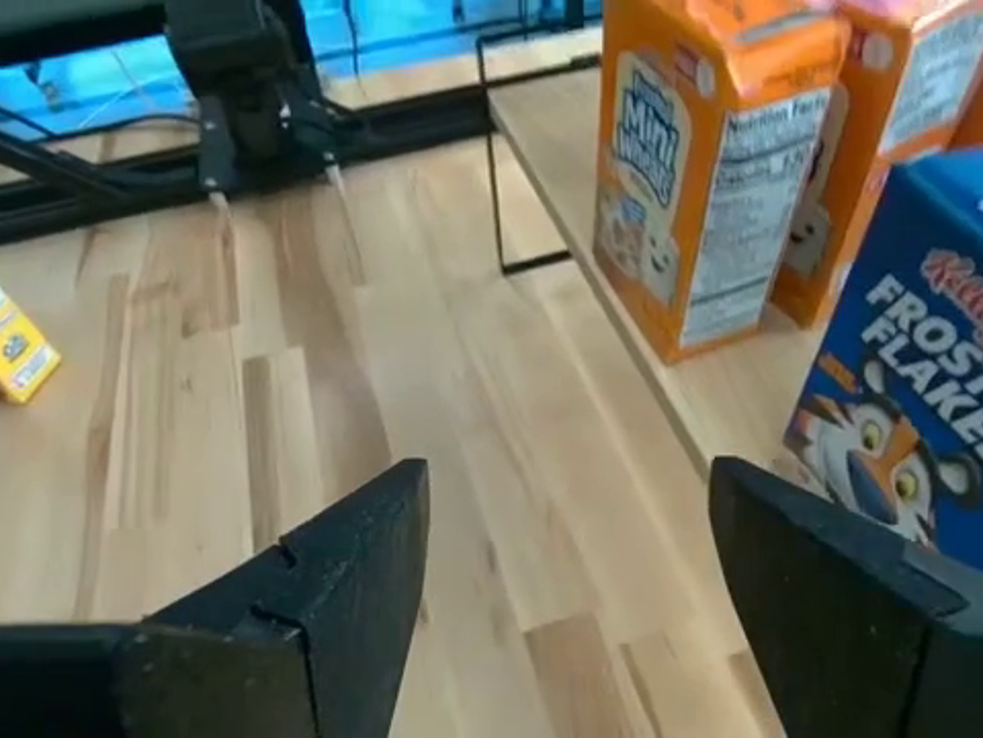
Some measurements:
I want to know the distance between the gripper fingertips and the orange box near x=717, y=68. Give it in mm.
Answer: around 126 mm
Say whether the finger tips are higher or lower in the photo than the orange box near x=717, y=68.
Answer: lower
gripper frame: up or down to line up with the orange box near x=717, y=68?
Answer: up
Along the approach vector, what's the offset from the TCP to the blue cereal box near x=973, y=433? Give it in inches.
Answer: around 0.9 in
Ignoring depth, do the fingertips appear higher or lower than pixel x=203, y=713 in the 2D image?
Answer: higher
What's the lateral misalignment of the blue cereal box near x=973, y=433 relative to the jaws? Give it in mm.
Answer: right 82 mm
